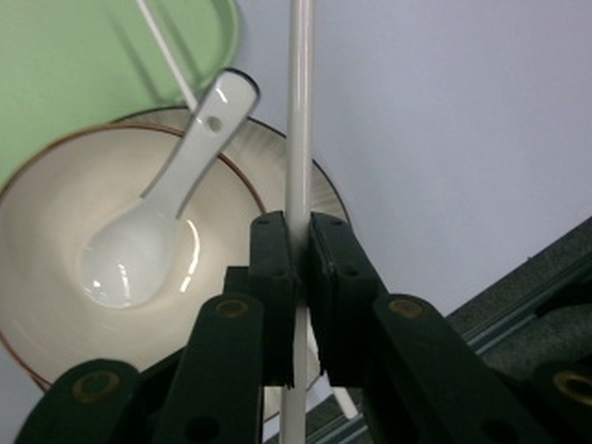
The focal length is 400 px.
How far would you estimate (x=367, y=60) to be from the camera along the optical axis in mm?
239

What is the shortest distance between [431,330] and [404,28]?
8.84 inches

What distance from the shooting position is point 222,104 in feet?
0.460

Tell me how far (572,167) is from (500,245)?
0.074 metres

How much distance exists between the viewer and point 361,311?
7.6 centimetres

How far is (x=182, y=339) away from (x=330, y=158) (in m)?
0.132

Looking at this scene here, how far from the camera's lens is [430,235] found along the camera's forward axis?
0.887ft

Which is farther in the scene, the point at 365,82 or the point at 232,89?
the point at 365,82

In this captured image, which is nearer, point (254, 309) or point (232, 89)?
point (254, 309)

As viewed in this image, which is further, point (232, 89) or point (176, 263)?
point (176, 263)

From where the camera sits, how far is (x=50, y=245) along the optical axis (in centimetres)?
17.3

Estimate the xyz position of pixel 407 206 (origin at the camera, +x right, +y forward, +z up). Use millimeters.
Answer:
(70, 262, 10)

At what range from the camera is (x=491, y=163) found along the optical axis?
274 mm

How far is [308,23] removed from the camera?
103 millimetres

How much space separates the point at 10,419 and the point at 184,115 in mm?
195

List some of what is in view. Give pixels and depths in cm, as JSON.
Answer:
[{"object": "cream bowl", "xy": [45, 306], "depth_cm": 17.1}, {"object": "chopstick", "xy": [296, 139], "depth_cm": 10.0}]

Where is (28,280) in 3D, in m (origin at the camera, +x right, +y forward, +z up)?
(-0.115, 0.163, -0.025)

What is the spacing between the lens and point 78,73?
0.195 meters
